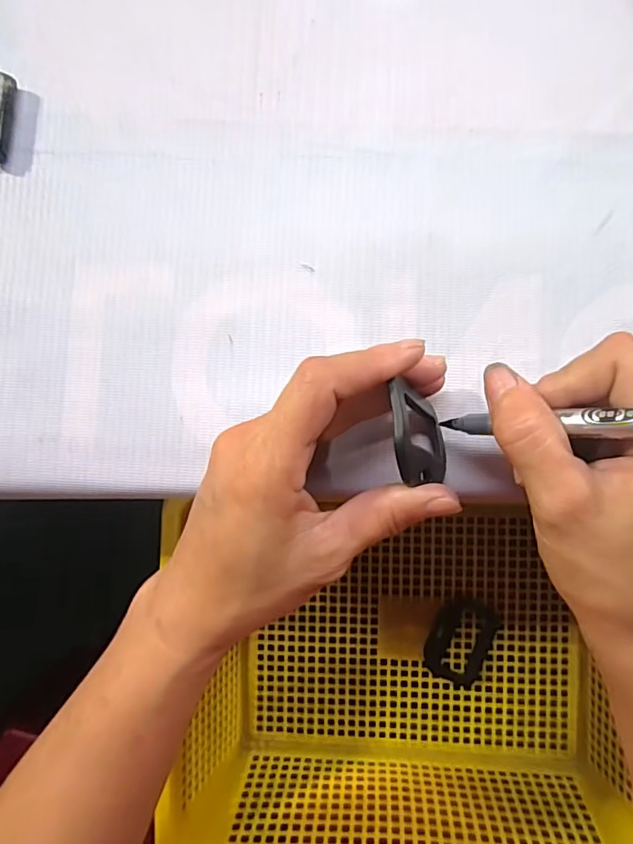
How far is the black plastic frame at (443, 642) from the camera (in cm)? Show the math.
Endpoints: (478, 598), (443, 679)
Actual size ≈ 6.5 cm
Apparent size = sqrt((478 - 443)^2 + (679 - 598)^2) = 88 px
Focal length ≈ 550 px
Distance from the camera = focal length * actual size / apparent size = 550 * 6.5 / 88 = 40.6 cm
